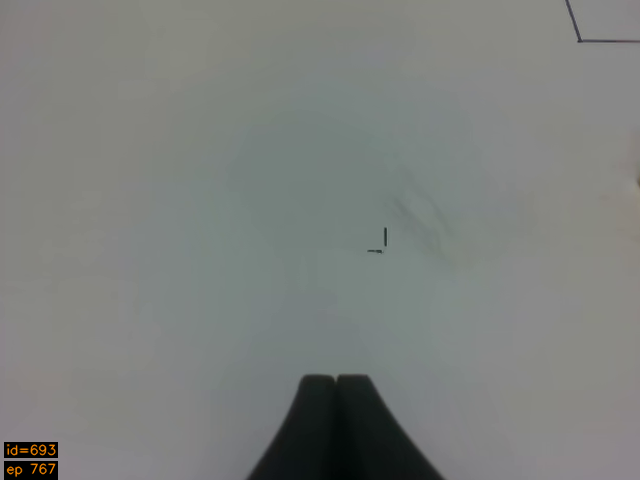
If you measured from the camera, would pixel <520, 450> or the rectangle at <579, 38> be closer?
pixel <520, 450>

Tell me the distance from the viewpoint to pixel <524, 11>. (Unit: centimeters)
roughly 42.2 cm

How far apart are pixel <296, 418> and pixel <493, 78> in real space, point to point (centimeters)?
roughly 36.5 cm

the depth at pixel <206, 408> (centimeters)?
roughly 29.1 cm

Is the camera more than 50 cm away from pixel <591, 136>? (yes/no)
no

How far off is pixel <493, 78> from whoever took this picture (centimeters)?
roughly 39.2 cm

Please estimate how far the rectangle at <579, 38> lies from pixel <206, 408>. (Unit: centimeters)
roughly 39.3 cm

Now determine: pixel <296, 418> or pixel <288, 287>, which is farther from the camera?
pixel <288, 287>

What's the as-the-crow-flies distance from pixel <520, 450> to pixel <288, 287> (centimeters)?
roughly 15.8 cm

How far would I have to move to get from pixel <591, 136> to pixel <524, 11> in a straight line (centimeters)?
roughly 12.6 cm

